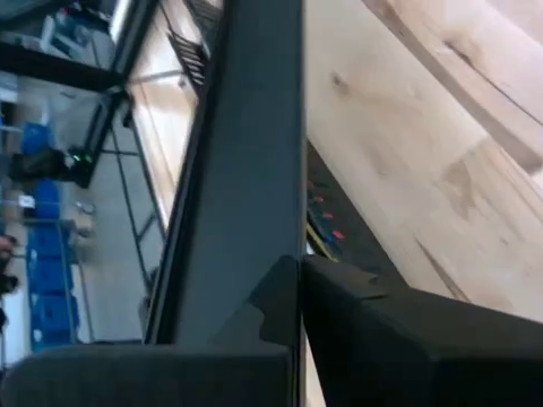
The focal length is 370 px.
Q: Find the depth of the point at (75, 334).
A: around 110.2 in
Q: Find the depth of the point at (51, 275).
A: around 116.3 in
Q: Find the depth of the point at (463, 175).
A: around 8.4 in
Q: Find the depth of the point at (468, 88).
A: around 8.4 in
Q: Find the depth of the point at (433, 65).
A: around 9.0 in
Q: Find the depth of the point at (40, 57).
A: around 21.8 in
